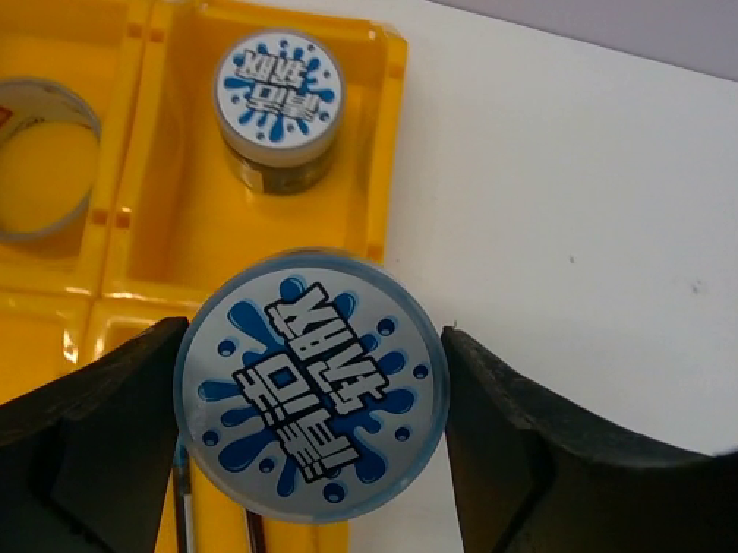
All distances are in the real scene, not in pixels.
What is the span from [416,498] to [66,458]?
0.890 ft

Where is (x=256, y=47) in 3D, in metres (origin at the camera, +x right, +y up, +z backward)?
(-0.054, 0.110, -0.271)

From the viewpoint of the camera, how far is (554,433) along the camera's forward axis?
8.0cm

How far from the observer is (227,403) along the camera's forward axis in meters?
0.120

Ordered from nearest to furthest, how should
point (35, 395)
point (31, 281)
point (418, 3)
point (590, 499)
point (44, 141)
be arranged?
point (590, 499)
point (35, 395)
point (31, 281)
point (44, 141)
point (418, 3)

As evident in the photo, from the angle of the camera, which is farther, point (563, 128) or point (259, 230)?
point (563, 128)

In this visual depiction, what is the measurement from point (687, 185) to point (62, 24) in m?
0.392

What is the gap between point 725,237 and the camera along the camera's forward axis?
37.7cm

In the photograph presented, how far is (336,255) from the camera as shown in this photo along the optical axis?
119mm

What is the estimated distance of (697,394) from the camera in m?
0.359

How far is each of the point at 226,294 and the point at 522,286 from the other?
0.263m

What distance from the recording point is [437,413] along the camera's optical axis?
12.2 cm

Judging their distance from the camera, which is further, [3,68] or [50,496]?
[3,68]

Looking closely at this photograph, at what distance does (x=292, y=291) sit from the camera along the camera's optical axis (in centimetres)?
11.8

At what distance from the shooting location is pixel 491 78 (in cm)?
36.5

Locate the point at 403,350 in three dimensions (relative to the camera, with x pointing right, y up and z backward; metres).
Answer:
(0.007, -0.015, -0.121)

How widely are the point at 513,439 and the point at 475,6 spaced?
1.103ft

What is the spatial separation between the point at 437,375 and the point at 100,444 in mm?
66

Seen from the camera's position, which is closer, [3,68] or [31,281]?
[31,281]

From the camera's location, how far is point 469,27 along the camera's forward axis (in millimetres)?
366

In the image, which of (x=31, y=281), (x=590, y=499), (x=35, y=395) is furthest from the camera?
(x=31, y=281)

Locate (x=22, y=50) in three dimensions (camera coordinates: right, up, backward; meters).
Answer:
(-0.202, 0.132, -0.321)

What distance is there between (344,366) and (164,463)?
46mm
